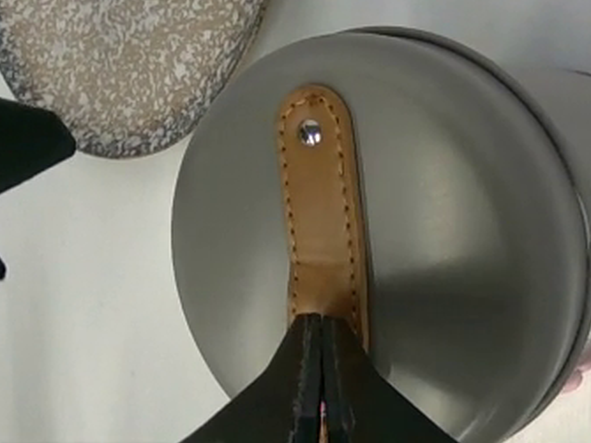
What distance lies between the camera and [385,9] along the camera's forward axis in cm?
32.7

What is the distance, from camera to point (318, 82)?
0.149 m

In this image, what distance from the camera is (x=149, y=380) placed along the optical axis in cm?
47.2

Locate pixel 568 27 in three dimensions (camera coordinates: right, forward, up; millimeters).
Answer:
(111, 277, 79)

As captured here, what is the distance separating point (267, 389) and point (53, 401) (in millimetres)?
500

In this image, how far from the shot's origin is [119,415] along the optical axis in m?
0.499

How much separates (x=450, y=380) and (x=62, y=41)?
0.404 meters

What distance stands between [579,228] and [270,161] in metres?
0.068

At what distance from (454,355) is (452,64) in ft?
0.196

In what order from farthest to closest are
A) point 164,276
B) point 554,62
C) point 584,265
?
point 164,276
point 554,62
point 584,265

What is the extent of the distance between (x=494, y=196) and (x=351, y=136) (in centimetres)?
3.2

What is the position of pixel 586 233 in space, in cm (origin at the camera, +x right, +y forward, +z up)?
(5.8, 13.5, -0.2)

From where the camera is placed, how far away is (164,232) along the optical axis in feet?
1.447

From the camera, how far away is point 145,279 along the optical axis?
459 millimetres

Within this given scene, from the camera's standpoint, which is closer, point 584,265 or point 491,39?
point 584,265

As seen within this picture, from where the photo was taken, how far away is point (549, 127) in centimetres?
14.2

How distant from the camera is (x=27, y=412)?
57.6 centimetres

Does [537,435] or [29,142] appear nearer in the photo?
[29,142]

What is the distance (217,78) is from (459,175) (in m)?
0.261

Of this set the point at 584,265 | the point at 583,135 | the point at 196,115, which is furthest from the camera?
the point at 196,115

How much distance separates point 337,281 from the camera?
146mm

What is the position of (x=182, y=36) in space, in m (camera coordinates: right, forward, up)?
(-0.064, 0.398, 0.105)

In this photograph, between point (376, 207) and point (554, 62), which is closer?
point (376, 207)
